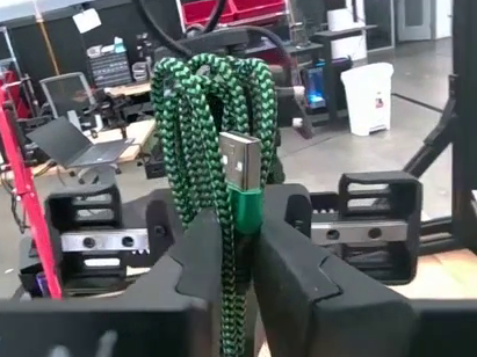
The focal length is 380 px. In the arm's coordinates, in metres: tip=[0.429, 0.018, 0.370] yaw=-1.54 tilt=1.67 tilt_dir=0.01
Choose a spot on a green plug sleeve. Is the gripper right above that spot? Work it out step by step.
Green plug sleeve: at (243, 208)
Going straight down, the gripper lands at: (238, 227)
Gap right in the picture ≈ 0.003 m
Gap up in the picture ≈ -0.012 m (measured in the arm's xy plane; from this camera angle, the point appears above the landing spot)
Picture right, in the arm's axes = (cos(yaw), sin(yaw)) = (cos(-1.54), sin(-1.54)) = (0.031, -1.000)
Picture up, in the arm's axes = (-sin(yaw), cos(yaw)) = (1.000, 0.031)
Move = gap right × picture right + gap up × picture up = 0.003 × (0.031, -1.000) + (-0.012) × (1.000, 0.031) = (-0.012, -0.003) m
Goal = tip + move = (0.429, 0.018) + (-0.012, -0.003) = (0.417, 0.015) m
Length of the move = √((-0.012)² + (-0.003)²) = 0.012 m
Lined up (within 0.02 m)? 0.012 < 0.02, so yes
